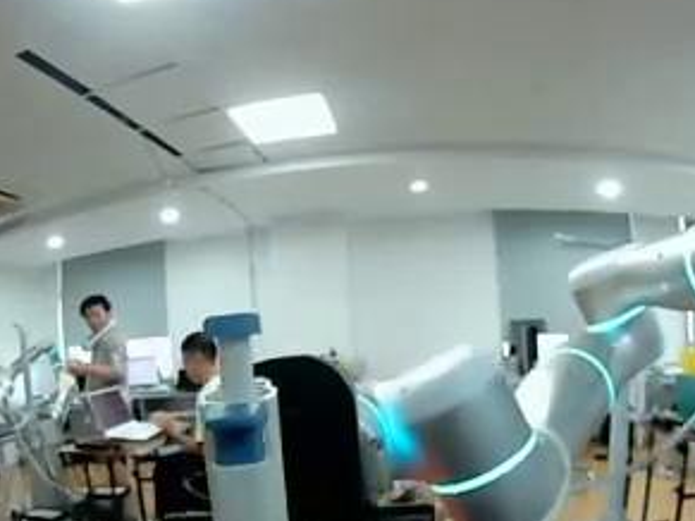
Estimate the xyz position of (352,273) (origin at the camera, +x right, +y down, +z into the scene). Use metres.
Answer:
(0.052, 0.141, 5.479)

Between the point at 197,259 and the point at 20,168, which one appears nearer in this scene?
the point at 20,168

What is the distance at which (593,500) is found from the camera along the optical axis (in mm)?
2978

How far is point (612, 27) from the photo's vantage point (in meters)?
2.114

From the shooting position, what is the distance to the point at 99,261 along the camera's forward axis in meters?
5.867

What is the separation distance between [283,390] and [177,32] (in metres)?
2.321

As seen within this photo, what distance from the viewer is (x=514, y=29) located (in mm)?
2272

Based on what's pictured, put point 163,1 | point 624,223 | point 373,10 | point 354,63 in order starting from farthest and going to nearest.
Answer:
point 624,223 > point 354,63 > point 373,10 > point 163,1

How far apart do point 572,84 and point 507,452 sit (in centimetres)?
300.7

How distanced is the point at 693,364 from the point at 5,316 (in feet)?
23.426

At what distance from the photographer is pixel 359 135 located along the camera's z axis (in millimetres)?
3646

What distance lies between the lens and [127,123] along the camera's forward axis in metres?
2.905

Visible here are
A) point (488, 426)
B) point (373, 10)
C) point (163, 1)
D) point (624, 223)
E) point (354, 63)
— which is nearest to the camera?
point (488, 426)

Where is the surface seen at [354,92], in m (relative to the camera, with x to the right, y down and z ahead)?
(0.051, -1.038, 2.975)

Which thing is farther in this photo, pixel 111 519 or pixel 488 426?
pixel 111 519

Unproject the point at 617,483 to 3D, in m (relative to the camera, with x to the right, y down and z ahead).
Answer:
(1.320, 0.975, 2.011)

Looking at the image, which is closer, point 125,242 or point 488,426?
point 488,426

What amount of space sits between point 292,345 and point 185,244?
179.6 cm

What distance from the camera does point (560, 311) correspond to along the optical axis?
524.7 centimetres

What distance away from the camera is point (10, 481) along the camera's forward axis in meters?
3.906

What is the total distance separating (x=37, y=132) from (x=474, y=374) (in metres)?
3.190

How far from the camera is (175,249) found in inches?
227.84

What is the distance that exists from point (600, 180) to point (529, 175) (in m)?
0.721
